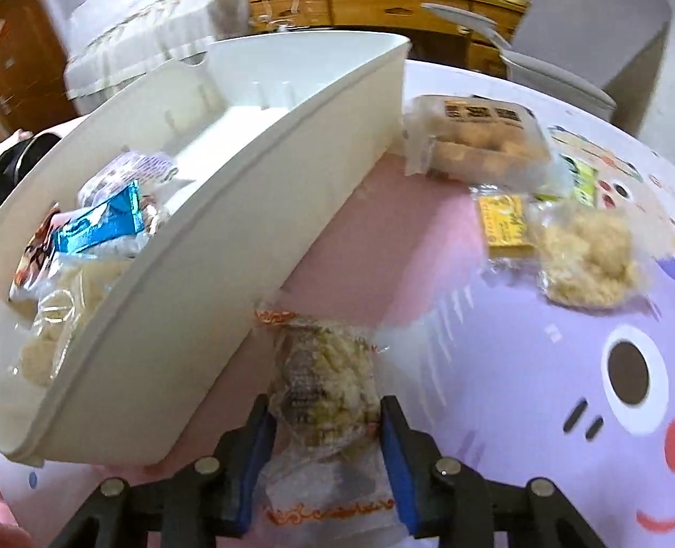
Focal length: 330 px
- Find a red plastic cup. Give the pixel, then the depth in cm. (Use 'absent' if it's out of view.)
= absent
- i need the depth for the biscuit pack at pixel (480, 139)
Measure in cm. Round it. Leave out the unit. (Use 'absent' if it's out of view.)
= 19
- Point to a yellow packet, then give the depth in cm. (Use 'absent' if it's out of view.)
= (504, 219), 17 centimetres
